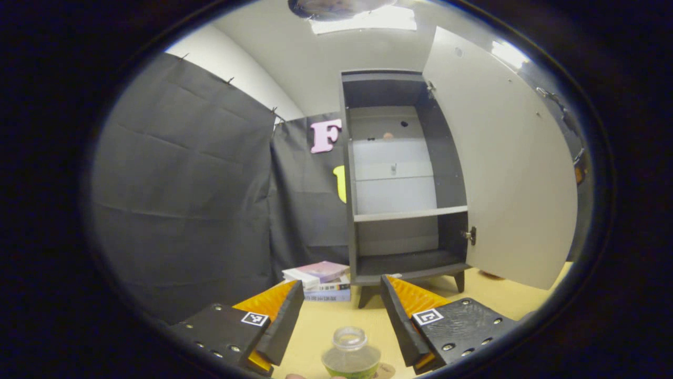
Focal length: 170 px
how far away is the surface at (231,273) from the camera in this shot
roughly 73.5 centimetres
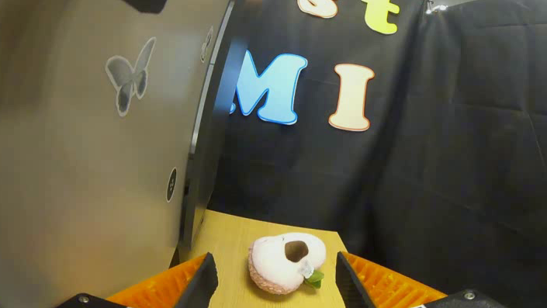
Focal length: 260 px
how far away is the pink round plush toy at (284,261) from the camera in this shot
roughly 47.3 centimetres
